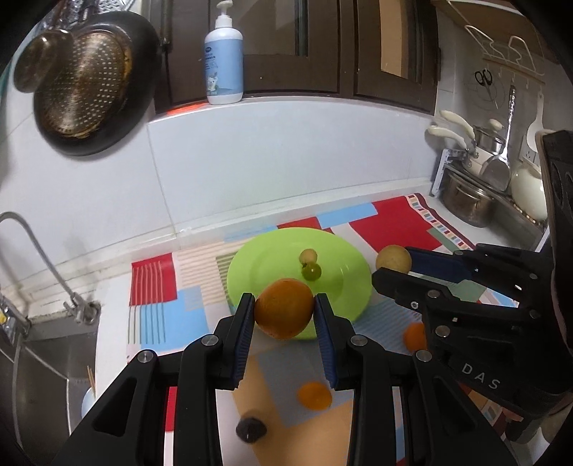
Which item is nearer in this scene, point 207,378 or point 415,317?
point 207,378

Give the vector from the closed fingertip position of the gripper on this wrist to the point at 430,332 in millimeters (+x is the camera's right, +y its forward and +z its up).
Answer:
(66, -53, -5)

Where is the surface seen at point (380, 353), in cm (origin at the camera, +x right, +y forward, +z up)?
(3.7, 7.1, -4.2)

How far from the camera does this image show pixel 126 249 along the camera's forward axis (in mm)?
336

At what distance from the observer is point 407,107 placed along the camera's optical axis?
0.454 meters

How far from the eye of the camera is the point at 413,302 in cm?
10.3

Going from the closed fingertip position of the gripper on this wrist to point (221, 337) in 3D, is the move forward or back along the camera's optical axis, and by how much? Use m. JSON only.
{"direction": "back", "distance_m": 0.040}

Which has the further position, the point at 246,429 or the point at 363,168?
the point at 363,168

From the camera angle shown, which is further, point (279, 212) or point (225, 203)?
point (279, 212)

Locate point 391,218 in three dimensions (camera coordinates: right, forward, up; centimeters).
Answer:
(25.3, 47.2, 5.9)

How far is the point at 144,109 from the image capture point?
0.219 meters

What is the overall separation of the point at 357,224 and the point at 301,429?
0.395 metres

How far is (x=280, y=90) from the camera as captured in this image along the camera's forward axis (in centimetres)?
34.8

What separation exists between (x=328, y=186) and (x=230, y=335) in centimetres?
41.1

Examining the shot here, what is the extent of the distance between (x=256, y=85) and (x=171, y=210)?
27.5 cm

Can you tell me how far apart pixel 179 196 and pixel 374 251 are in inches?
14.38

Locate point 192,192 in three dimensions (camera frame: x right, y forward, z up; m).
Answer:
(-0.154, 0.341, 0.086)

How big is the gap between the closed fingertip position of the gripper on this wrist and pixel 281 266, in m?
0.229

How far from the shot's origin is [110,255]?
323mm

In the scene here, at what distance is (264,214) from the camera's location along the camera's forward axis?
1.359 ft

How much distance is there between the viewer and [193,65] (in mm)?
258

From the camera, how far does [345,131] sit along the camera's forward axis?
0.380 m

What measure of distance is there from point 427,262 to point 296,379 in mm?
193

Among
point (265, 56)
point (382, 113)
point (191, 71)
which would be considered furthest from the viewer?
point (382, 113)

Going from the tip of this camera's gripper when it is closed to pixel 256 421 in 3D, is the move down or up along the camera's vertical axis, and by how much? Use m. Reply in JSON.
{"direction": "down", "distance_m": 0.145}

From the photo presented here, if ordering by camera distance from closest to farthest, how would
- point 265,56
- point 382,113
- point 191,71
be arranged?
point 191,71, point 265,56, point 382,113

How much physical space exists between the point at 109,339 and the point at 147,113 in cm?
35.2
